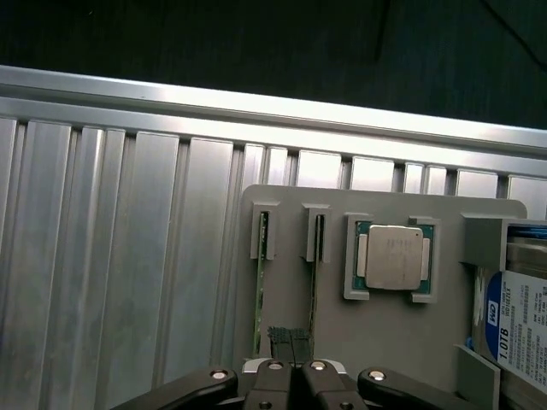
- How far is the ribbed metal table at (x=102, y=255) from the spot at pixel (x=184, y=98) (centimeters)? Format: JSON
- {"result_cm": 13}
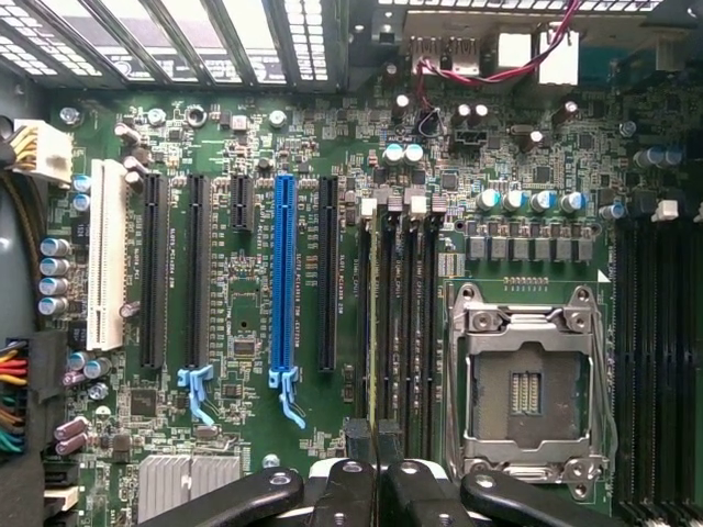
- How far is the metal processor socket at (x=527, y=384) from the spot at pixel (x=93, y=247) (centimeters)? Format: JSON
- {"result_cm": 21}
